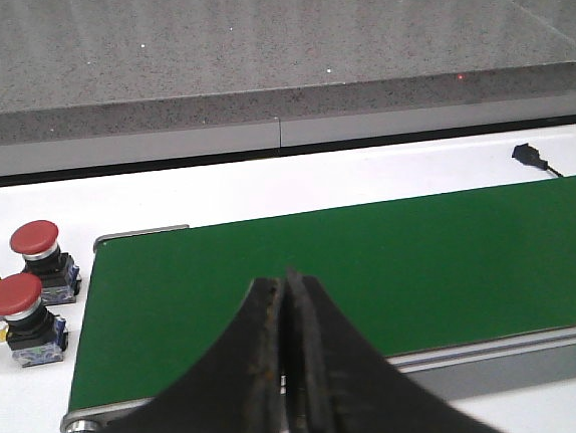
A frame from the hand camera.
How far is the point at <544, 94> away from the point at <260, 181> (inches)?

14.4 inches or so.

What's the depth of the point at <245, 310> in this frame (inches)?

Somewhere near 3.9 inches.

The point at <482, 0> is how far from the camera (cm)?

73.6 centimetres or so.

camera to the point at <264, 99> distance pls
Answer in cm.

55.4 centimetres, roughly.

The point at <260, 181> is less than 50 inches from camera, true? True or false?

True.

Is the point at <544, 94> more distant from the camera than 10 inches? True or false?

True.

